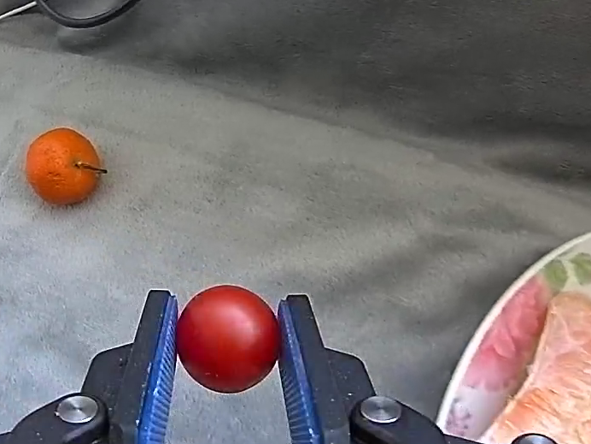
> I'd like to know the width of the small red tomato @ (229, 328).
24 mm
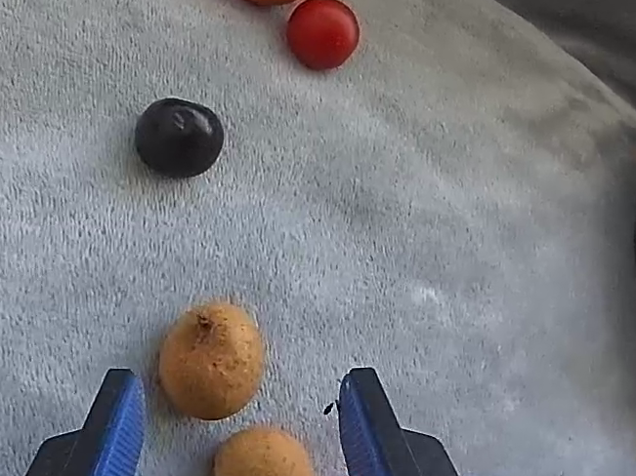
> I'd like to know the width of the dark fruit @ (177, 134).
24 mm
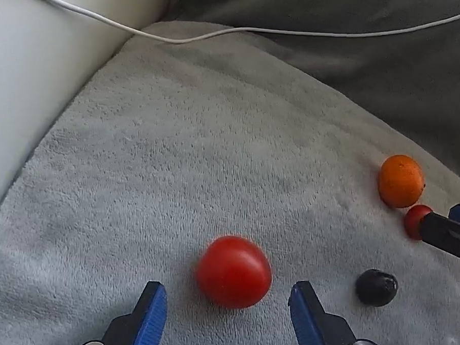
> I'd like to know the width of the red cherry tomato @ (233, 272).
32 mm
